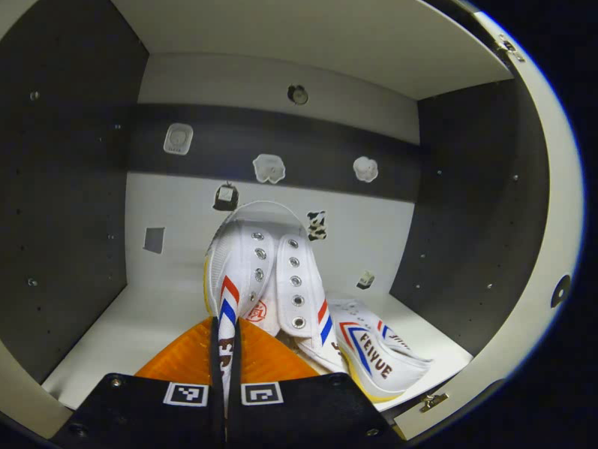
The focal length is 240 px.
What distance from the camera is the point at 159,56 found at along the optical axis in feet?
0.732

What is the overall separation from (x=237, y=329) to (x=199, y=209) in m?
0.230

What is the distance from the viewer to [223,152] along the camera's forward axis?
0.292m

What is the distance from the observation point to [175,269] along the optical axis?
1.029ft

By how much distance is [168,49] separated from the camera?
22.1 cm

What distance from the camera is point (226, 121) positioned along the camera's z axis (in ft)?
0.924

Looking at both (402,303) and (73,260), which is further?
(402,303)

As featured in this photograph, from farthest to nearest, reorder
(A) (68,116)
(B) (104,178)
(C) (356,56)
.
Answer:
1. (C) (356,56)
2. (B) (104,178)
3. (A) (68,116)

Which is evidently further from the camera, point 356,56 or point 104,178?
point 356,56

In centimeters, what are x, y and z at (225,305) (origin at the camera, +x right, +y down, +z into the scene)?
(-4.1, 5.6, 13.1)

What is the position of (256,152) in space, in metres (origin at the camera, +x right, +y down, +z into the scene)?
(-0.054, -0.109, 0.306)

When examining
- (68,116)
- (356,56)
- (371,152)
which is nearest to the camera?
(68,116)

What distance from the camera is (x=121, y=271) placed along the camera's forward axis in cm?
27.6

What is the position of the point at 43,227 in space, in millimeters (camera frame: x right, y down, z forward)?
(-182, 7, 100)

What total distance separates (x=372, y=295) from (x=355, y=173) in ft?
0.839

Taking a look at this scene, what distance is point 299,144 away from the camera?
322mm

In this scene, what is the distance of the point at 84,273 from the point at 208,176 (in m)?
0.210

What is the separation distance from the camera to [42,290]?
9.6cm

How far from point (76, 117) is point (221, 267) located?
0.630 ft

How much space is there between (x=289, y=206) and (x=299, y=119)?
0.463 ft

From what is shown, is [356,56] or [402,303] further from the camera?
[402,303]

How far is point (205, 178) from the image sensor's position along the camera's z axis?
0.964 feet

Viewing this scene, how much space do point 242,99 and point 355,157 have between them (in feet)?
0.629
